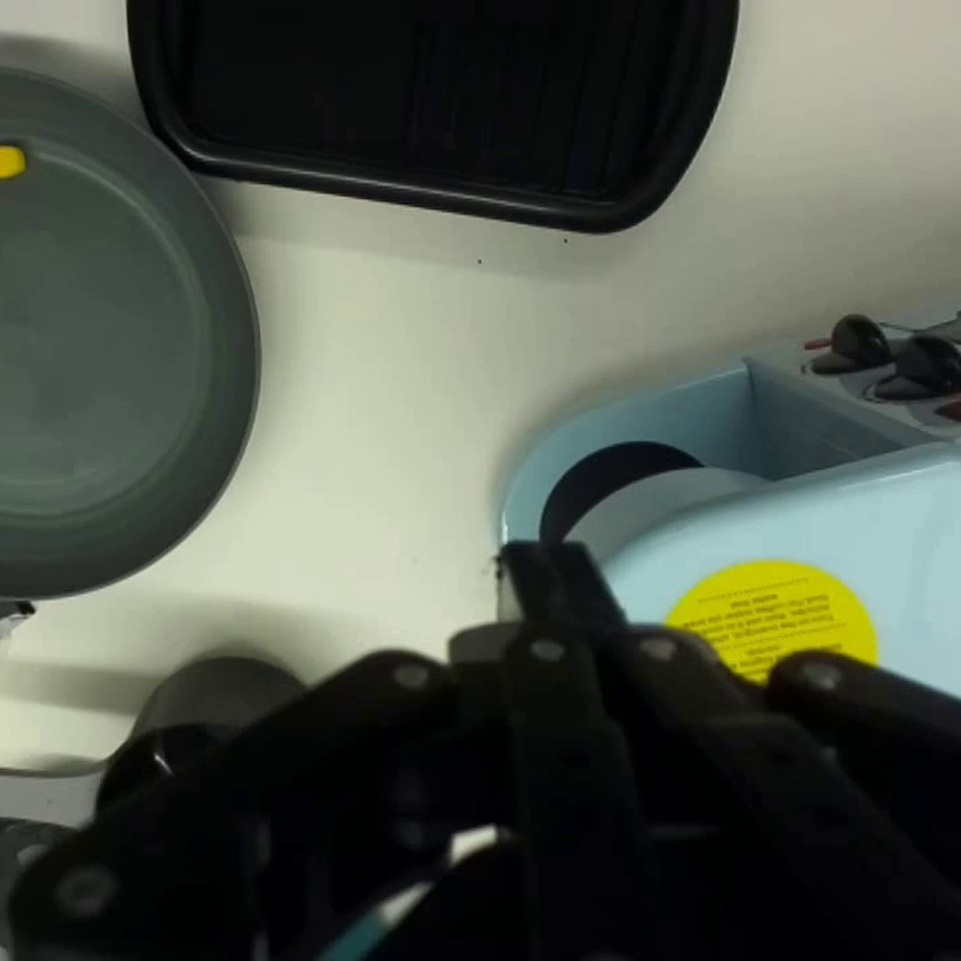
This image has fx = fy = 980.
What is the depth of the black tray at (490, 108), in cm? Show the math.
Real size ≈ 24.6 cm
Edge pixels: (148, 116), (712, 116)
Size in pixels = 712 − 148 = 564 px
Distance = focal length × real size ÷ size in pixels = 980 × 24.6 ÷ 564 = 42.7 cm
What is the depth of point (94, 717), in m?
0.550
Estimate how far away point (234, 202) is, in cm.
46.8
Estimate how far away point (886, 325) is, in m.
0.427
